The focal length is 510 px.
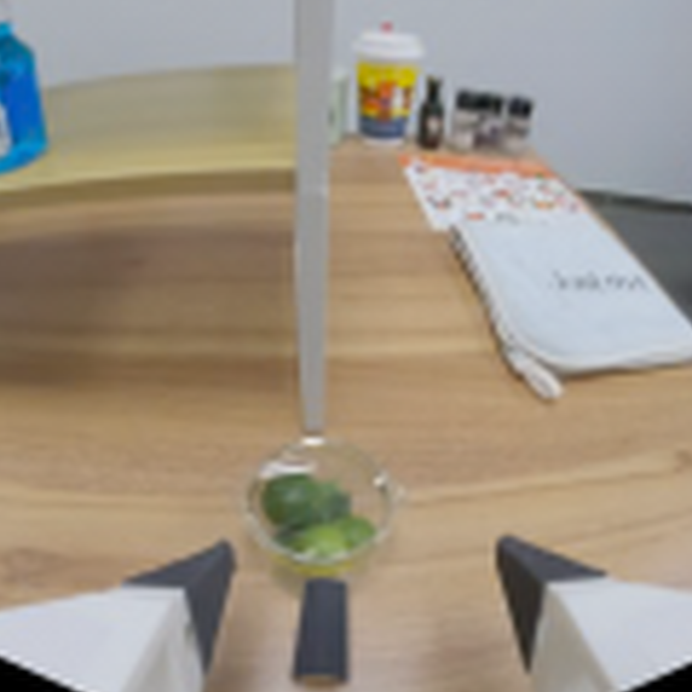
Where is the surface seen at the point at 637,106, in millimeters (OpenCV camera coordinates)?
(1414, -1133, 1934)

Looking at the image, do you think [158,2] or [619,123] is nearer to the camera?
[158,2]

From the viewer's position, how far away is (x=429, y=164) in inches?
23.11

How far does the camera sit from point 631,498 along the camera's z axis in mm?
254

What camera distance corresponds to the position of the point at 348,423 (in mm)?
292

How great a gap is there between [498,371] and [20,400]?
322mm

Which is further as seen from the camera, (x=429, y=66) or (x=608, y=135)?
(x=608, y=135)

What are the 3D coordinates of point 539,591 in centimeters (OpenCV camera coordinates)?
(4.2, 5.5, 9.7)

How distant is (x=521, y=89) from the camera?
1.877 metres

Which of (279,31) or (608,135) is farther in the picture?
(608,135)

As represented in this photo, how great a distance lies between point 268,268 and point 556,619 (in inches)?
14.04

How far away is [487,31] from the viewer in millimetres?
1693

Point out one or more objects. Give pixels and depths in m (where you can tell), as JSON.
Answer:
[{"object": "tall white post", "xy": [314, 95], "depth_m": 0.156}, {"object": "yellow label", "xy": [389, 89], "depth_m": 0.552}, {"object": "small clear glass bowl", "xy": [314, 516]}, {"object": "wooden table", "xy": [141, 354], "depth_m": 0.324}, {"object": "blue bottle", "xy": [2, 100], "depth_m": 0.154}]

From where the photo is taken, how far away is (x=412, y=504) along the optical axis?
254 mm

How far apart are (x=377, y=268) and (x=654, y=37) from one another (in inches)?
92.09

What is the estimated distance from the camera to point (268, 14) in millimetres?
1588

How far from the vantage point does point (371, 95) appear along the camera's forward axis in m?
0.563

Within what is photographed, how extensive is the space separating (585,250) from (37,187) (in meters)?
0.430
